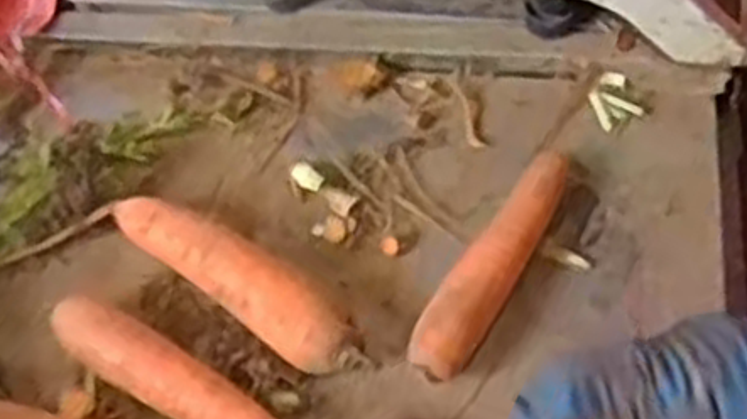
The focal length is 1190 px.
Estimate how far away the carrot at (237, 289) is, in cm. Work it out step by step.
Edges: (127, 198), (343, 365)
Real span ~ 13.0 cm
Span in the image = sqrt((343 - 127)**2 + (365 - 198)**2) = 273 px
Depth = focal length * real span / span in the image = 1190 * 13.0 / 273 = 56.7 cm
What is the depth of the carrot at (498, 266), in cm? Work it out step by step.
Edges: (563, 156), (422, 373)
Real span ~ 12.6 cm
Span in the image = sqrt((563 - 422)**2 + (373 - 156)**2) = 259 px
Depth = focal length * real span / span in the image = 1190 * 12.6 / 259 = 57.9 cm
